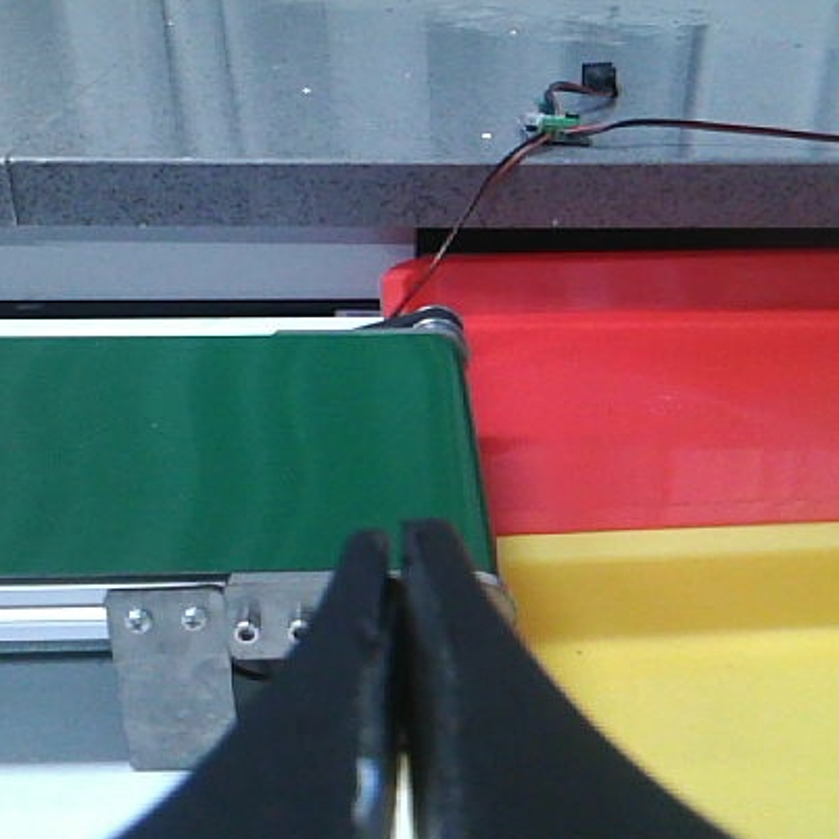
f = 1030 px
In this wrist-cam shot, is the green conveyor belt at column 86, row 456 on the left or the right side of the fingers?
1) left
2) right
1)
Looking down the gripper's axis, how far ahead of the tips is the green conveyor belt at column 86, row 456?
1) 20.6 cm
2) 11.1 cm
1)
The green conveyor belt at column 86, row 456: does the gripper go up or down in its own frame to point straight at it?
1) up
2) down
2)
